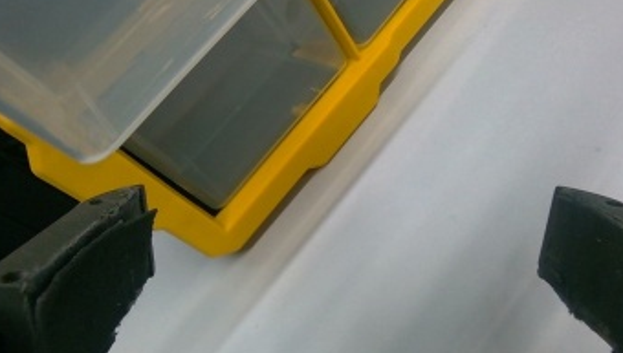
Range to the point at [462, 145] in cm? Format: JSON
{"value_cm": 18.9}
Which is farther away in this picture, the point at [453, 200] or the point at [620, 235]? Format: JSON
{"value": "point at [453, 200]"}
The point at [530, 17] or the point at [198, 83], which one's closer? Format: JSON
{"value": "point at [198, 83]"}
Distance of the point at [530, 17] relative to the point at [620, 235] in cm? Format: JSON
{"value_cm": 18.3}
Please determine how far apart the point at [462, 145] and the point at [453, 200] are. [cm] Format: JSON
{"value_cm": 3.0}
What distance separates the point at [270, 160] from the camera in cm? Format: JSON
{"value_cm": 21.6}
